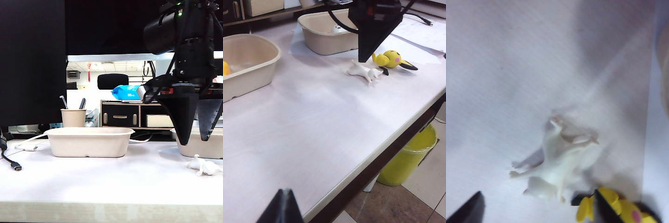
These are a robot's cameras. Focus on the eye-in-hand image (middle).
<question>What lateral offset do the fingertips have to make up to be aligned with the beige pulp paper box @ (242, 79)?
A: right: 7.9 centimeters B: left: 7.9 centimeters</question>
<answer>B: left: 7.9 centimeters</answer>
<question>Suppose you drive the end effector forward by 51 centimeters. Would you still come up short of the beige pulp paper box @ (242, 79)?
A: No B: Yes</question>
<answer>A: No</answer>
